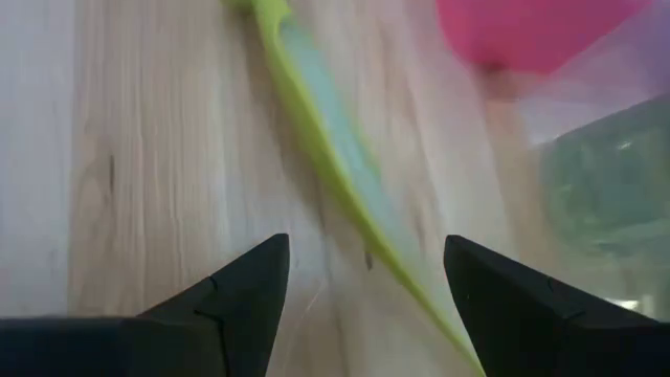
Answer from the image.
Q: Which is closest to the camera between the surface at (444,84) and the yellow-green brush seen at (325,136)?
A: The yellow-green brush seen at (325,136) sits closer.
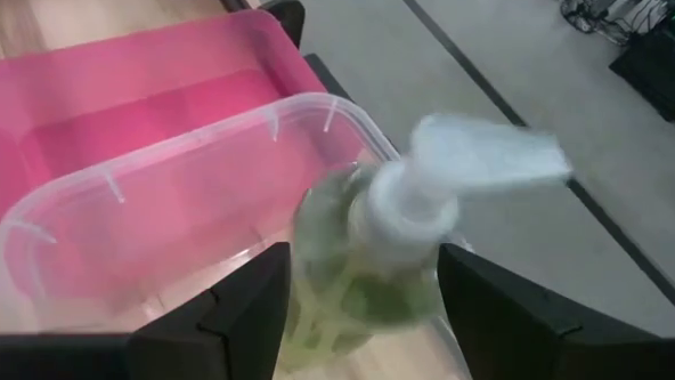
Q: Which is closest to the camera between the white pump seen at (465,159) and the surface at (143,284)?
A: The white pump seen at (465,159) sits closer.
